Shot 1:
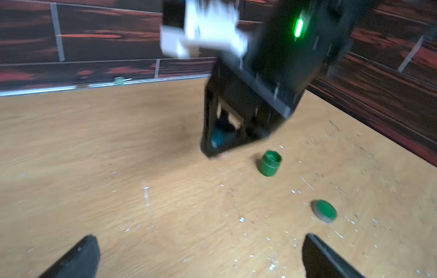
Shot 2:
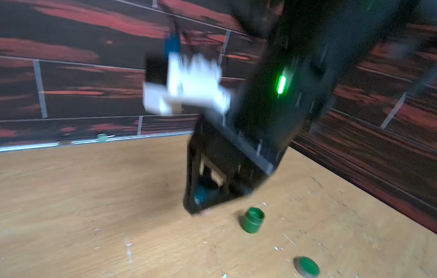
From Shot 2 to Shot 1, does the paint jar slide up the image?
Yes.
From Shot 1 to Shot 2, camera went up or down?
Up.
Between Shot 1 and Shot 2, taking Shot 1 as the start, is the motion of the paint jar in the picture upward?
No.
